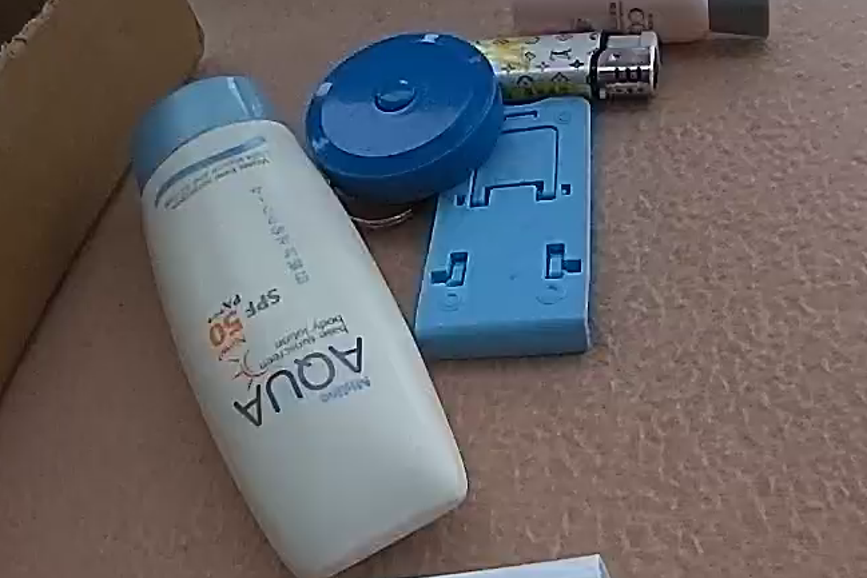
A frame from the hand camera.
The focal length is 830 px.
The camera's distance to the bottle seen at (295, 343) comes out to 15.6 cm.
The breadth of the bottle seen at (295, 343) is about 4.5 cm.
